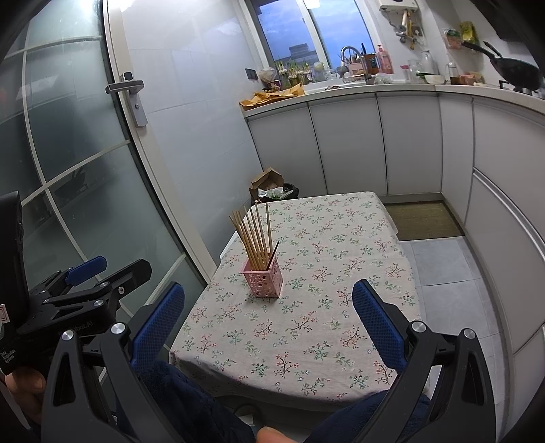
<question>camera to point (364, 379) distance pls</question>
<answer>277mm</answer>
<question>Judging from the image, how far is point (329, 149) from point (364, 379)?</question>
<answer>1167mm</answer>
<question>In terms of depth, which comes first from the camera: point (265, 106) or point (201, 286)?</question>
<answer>point (201, 286)</answer>
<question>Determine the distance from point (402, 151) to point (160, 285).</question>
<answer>1336mm</answer>
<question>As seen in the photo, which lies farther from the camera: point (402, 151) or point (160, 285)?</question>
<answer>point (402, 151)</answer>
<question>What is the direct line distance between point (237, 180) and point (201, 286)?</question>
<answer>643mm</answer>
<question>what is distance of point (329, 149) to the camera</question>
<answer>1162mm</answer>
